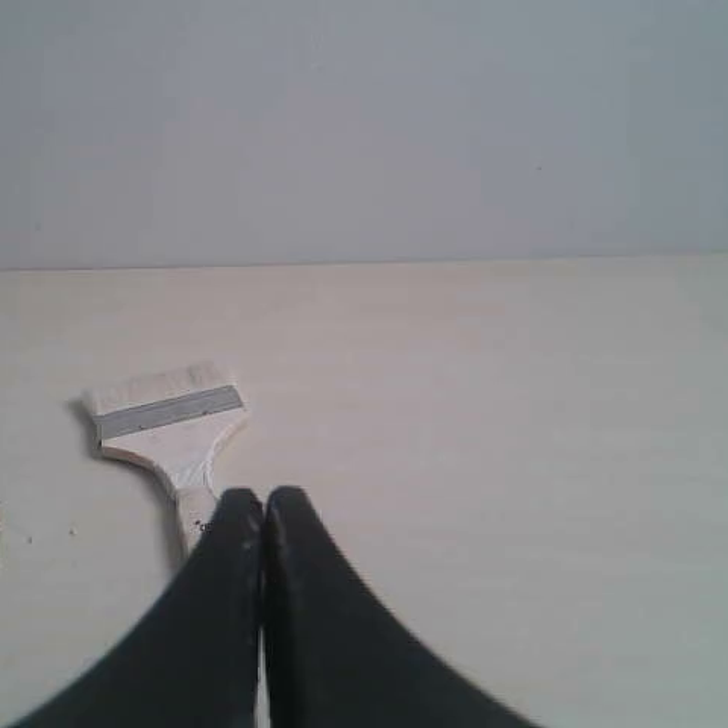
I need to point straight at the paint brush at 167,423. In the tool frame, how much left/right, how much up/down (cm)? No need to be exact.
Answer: The alignment correction needed for the paint brush at 167,423 in the gripper frame is 6 cm left and 15 cm down.
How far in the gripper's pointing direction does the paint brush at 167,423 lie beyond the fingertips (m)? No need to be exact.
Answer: The fingertips would draw even with the paint brush at 167,423 after a forward move of 0.33 m.
